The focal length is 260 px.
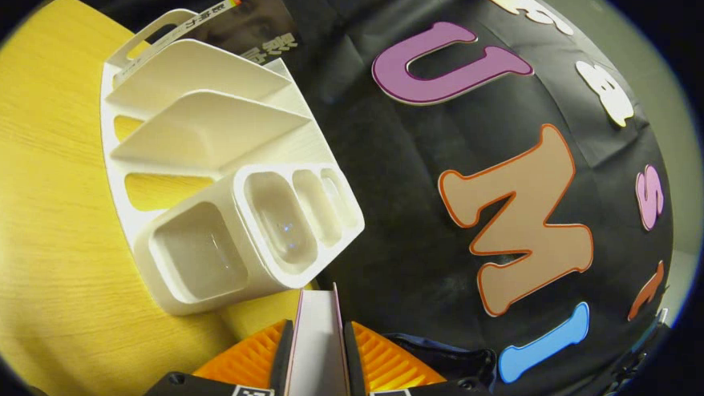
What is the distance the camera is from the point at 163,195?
20.8cm

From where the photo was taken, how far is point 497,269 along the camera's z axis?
408 millimetres

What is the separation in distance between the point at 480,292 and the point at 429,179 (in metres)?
0.267

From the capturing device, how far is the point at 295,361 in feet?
0.309

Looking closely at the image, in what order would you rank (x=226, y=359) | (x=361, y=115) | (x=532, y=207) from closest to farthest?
(x=226, y=359) < (x=532, y=207) < (x=361, y=115)

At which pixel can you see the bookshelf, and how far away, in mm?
(212, 158), 296 mm

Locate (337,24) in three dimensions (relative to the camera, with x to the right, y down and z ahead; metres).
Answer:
(-0.020, -0.491, 0.498)

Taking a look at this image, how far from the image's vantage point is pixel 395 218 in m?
0.467

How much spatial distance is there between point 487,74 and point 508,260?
1.341 feet

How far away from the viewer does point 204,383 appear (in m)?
0.053

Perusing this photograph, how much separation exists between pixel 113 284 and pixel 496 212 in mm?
527

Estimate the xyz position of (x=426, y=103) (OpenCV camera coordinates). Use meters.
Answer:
(0.147, -0.205, 0.450)

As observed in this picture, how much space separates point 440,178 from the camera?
1.454 feet

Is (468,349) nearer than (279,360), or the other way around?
(279,360)

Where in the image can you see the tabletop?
[35,222]

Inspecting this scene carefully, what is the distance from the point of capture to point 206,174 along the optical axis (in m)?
0.306

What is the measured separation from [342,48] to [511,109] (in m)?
0.395

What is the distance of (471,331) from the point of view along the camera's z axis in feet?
1.349

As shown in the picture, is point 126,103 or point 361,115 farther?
point 361,115
